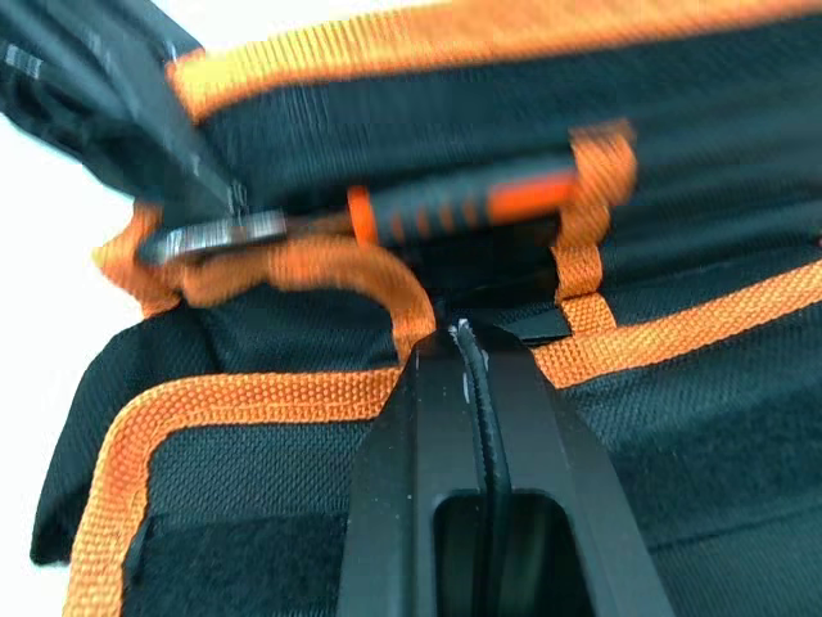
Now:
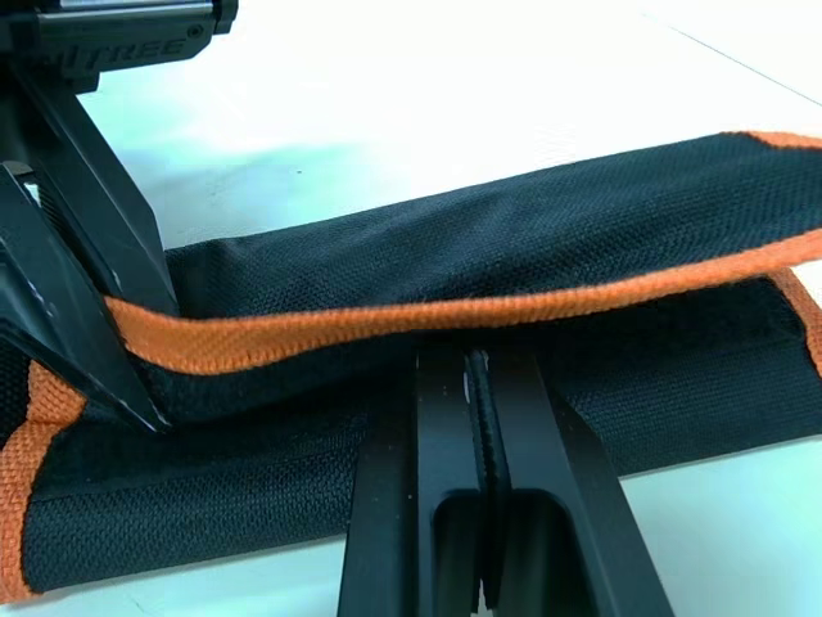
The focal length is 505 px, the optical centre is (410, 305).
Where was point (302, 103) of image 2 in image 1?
hidden
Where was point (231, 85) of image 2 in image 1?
hidden
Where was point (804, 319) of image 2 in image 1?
out of view
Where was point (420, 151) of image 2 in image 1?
hidden
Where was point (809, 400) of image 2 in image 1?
out of view
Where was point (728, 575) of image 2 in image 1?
out of view
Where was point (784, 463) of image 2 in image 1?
out of view
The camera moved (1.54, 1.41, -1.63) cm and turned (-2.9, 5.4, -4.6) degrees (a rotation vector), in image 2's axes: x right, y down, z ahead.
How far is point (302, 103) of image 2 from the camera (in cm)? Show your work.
Same point in image 1: hidden, so can't triangulate
Depth by eye: about 18.8 cm
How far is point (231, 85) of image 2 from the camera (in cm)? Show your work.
Same point in image 1: hidden, so can't triangulate
Depth by eye: about 19.5 cm
